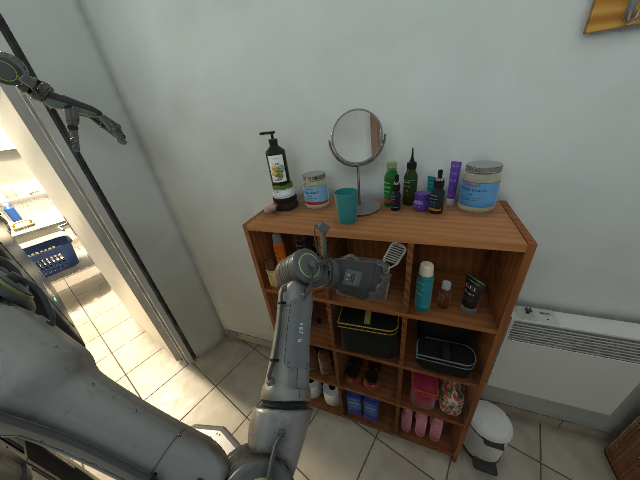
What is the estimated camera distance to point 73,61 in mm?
1015

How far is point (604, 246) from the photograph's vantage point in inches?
30.45

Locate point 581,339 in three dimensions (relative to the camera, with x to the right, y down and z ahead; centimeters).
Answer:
(92.5, 35.2, 85.4)

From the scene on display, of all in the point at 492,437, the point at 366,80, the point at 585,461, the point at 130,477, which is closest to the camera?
the point at 130,477

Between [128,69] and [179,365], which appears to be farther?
[179,365]

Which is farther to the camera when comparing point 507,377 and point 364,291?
point 507,377

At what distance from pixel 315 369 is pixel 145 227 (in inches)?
47.67

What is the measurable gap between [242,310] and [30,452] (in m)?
1.16

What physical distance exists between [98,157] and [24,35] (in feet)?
1.47

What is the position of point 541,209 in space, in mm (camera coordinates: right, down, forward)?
(719, -99, 784)

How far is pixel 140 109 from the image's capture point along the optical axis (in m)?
1.16

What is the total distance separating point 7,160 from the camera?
11.435 feet

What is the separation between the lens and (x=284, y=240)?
1123mm

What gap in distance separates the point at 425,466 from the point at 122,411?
1.43 metres

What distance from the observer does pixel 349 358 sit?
1293 millimetres

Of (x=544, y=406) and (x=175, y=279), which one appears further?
(x=175, y=279)

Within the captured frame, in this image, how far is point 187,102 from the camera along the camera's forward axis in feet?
3.44

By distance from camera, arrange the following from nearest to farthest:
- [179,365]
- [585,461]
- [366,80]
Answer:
[366,80] < [585,461] < [179,365]

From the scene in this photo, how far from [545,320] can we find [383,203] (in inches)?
28.50

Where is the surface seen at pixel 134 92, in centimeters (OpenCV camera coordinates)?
(-86.1, -68.5, 112.1)

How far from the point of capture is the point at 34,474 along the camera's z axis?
0.53m

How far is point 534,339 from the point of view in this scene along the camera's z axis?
36.09 inches

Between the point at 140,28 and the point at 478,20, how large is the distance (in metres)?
1.20
